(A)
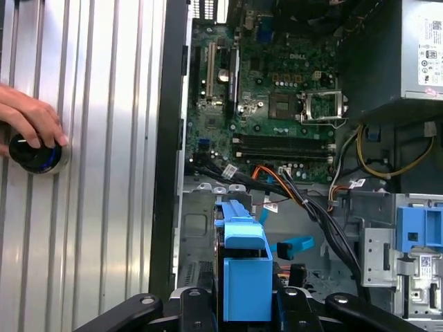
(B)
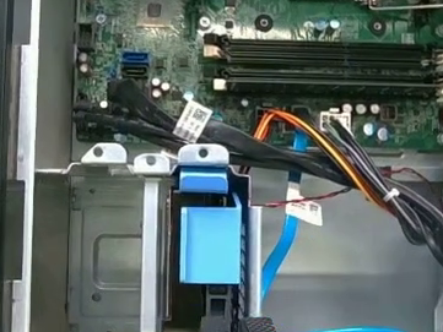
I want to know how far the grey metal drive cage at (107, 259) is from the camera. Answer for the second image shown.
About 0.318 meters
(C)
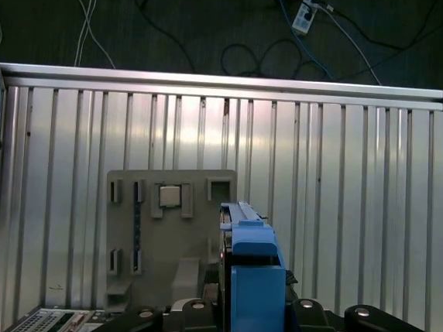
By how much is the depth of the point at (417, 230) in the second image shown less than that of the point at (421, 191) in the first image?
0.131 meters
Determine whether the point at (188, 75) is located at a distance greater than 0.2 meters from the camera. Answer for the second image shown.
Yes
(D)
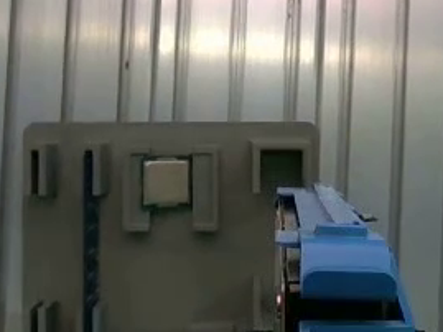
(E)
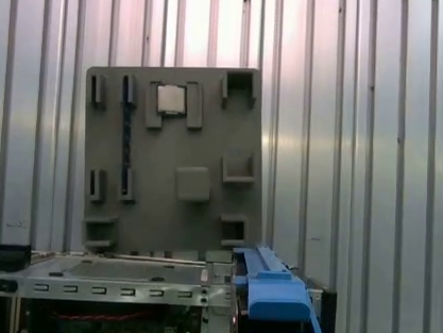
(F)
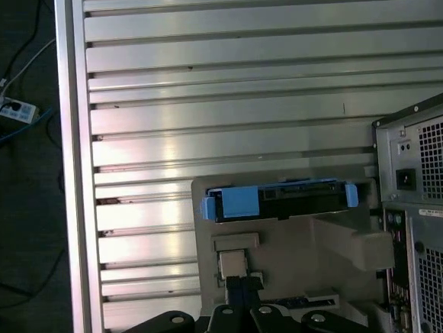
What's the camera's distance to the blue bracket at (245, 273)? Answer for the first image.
About 0.115 meters
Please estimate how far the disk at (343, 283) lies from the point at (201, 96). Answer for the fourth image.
About 0.362 meters
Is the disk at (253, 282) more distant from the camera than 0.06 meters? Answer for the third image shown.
Yes
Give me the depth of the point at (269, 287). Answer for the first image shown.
About 0.115 meters
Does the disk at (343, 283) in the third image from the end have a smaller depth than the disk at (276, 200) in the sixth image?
Yes
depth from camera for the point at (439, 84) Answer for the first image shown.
About 0.300 meters
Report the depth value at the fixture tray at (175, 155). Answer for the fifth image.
About 0.503 meters
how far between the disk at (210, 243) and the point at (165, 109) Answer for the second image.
About 0.156 meters
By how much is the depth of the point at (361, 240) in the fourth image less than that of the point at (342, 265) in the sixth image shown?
0.234 meters
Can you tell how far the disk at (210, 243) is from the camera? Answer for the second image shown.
About 0.168 meters
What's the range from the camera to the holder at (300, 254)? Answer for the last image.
About 0.367 meters
